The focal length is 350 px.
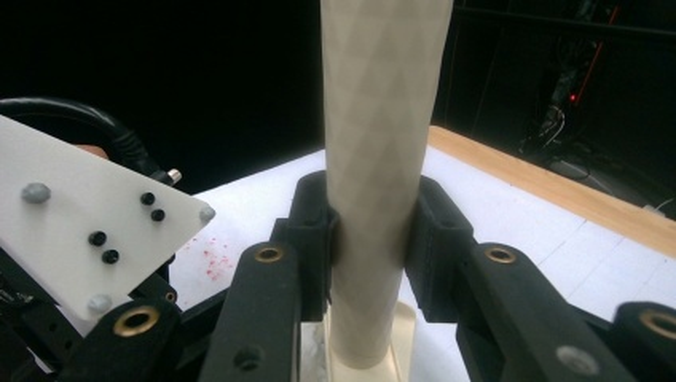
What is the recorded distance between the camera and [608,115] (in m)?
1.58

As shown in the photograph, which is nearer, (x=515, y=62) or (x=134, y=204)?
(x=134, y=204)

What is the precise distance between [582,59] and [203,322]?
2.03 m

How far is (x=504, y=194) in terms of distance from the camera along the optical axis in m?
0.37

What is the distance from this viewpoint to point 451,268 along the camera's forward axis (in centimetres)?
7.8

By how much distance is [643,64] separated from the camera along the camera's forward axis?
140.8 centimetres

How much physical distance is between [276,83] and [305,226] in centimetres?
87.4

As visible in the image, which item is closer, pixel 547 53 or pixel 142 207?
pixel 142 207

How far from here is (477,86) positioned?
1328mm

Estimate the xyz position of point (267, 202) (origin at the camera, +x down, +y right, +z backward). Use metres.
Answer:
(0.013, -0.072, -0.356)

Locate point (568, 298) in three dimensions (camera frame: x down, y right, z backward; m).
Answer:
(0.080, 0.172, -0.256)

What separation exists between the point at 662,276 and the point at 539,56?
1.21 metres

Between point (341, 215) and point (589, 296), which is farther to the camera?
point (589, 296)

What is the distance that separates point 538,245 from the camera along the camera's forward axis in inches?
11.91

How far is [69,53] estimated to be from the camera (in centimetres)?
57.3

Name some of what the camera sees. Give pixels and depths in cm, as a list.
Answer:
- brush handle (383,159): 7.5 cm

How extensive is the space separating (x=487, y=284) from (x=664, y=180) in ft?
6.11

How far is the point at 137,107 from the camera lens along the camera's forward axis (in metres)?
0.68
